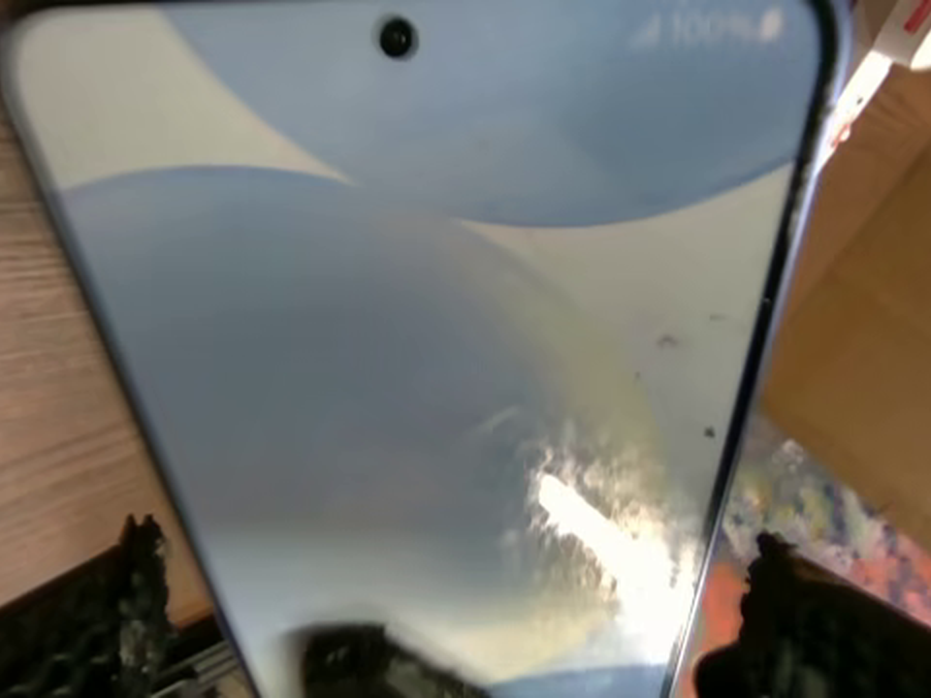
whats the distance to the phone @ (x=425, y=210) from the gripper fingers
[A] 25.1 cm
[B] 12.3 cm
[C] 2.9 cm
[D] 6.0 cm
[D]
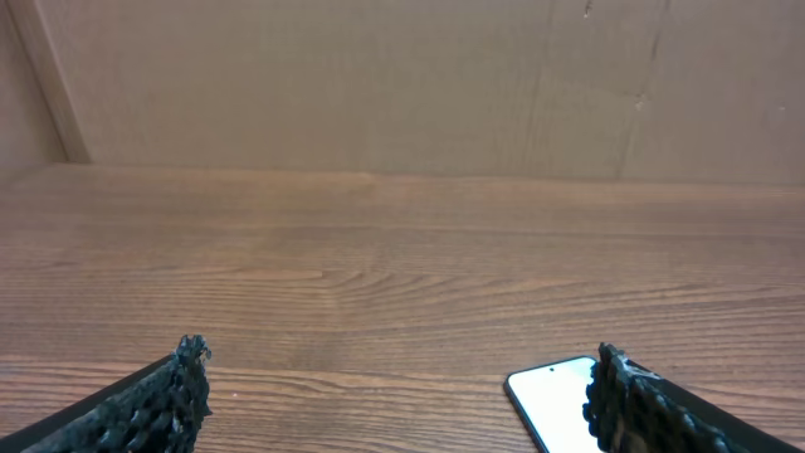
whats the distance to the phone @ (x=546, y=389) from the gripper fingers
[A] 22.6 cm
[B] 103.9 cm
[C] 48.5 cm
[A]
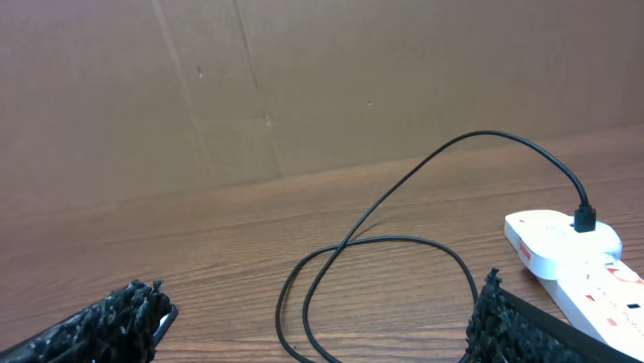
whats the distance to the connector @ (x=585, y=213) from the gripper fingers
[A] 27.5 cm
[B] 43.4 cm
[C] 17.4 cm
[A]
